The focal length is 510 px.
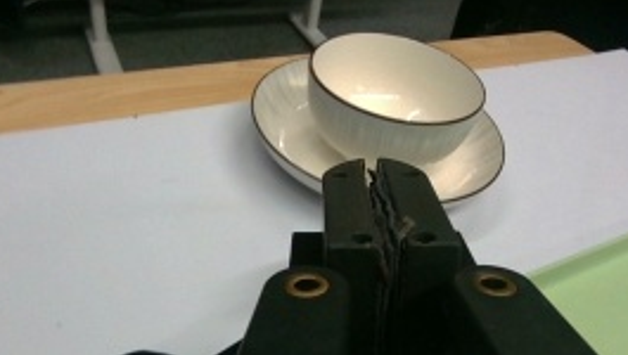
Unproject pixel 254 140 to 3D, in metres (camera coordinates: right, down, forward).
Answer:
(-0.042, -0.026, 0.369)

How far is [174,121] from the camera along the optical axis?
1.223ft

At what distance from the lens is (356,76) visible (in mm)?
367

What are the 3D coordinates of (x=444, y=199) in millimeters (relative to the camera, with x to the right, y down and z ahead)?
(79, 14, 311)

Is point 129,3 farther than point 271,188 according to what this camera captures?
Yes

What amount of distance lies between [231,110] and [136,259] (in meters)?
0.16

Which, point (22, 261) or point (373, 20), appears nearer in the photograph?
point (22, 261)

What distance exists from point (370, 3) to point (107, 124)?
2136mm

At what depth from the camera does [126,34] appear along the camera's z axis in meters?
1.74

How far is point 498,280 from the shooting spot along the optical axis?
0.07 meters

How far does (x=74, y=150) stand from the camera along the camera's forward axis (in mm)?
332

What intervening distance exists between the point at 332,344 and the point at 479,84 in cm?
30.4

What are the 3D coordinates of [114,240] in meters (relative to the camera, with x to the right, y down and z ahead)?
(-0.108, 0.034, 0.280)

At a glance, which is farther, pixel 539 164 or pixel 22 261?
pixel 539 164

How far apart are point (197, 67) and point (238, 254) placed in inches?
9.67

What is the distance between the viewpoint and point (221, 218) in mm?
304

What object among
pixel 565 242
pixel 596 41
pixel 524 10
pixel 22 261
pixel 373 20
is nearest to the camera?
pixel 22 261

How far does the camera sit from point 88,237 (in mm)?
279

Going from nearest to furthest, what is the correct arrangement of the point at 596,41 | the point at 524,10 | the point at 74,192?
the point at 74,192
the point at 596,41
the point at 524,10

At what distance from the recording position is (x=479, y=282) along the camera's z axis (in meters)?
0.07

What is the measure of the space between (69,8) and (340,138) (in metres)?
1.87

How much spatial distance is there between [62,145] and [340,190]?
28.9cm

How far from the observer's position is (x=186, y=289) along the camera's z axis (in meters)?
0.26
